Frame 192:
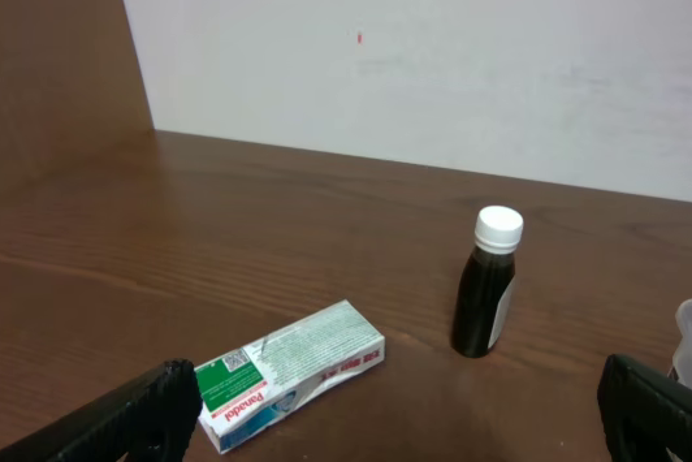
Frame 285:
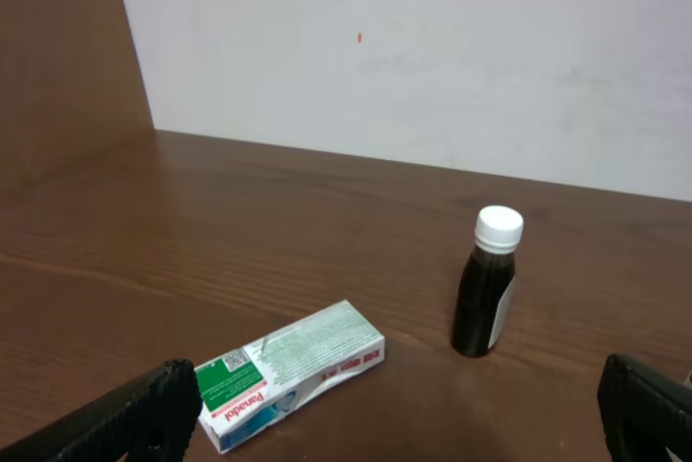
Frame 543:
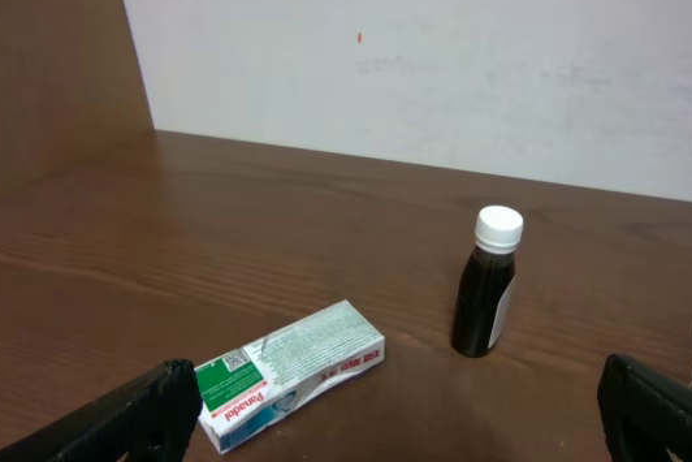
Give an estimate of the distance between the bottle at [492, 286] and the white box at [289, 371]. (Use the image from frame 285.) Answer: Measured point to point, the bottle at [492, 286] and the white box at [289, 371] are 143 millimetres apart.
